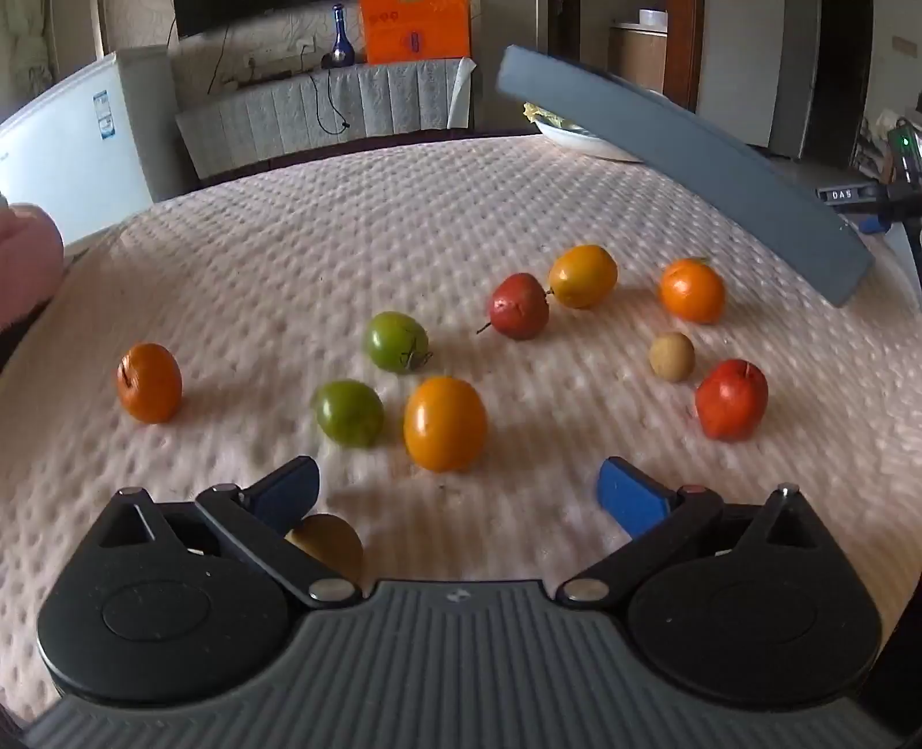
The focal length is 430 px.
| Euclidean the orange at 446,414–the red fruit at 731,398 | 11 cm |
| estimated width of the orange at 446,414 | 3 cm |
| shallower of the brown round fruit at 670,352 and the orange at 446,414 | The orange |
